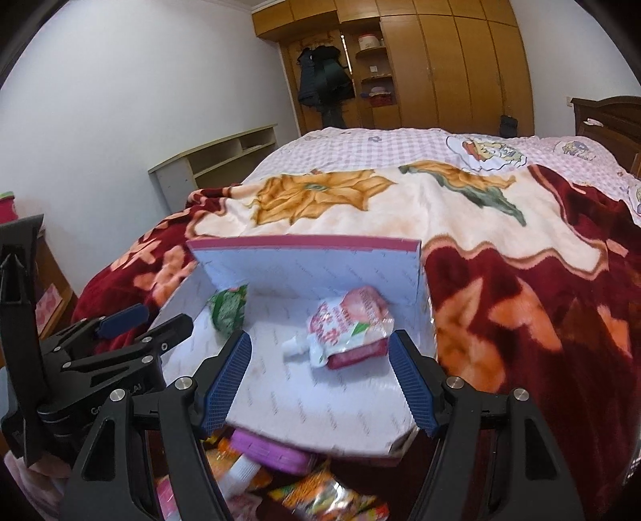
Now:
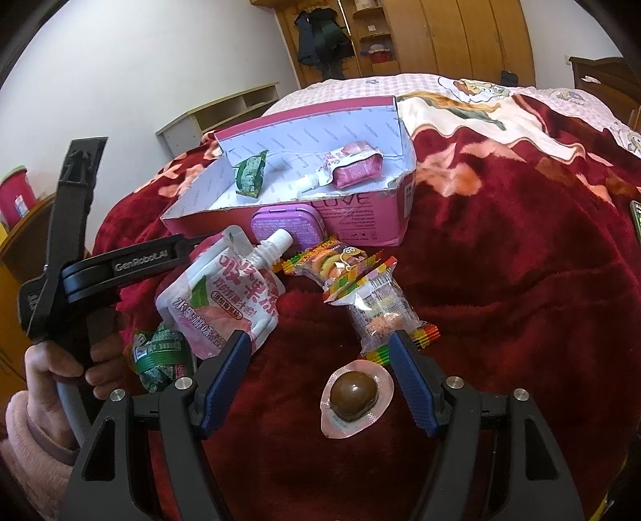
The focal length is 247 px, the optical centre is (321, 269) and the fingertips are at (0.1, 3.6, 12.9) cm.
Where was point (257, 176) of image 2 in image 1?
[236, 320]
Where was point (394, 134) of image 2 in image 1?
[410, 283]
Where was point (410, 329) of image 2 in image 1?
out of view
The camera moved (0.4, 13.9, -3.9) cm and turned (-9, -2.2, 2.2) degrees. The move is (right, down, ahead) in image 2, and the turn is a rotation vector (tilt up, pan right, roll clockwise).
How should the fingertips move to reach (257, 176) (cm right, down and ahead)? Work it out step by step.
In image 1: (236, 320)
Lens distortion: too large to triangulate
Depth: about 29.8 cm
Right of the camera: about -8.4 cm
Down from the camera: about -12.1 cm
Offset = (right, down, depth) - fingertips = (-8.4, -12.1, 29.8) - (0.1, 3.6, 12.9) = (-8.5, -15.7, 16.9) cm
Between the fingers? no
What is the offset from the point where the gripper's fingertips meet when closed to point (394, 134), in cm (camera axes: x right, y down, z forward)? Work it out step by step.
In image 1: (410, 283)
Lens distortion: too large to triangulate
Depth: about 25.9 cm
Right of the camera: about 8.9 cm
Down from the camera: about -16.5 cm
Offset = (right, down, depth) - fingertips = (8.9, -16.5, 25.9) - (0.1, 3.6, 12.9) = (8.8, -20.1, 13.0) cm
Between the fingers? no
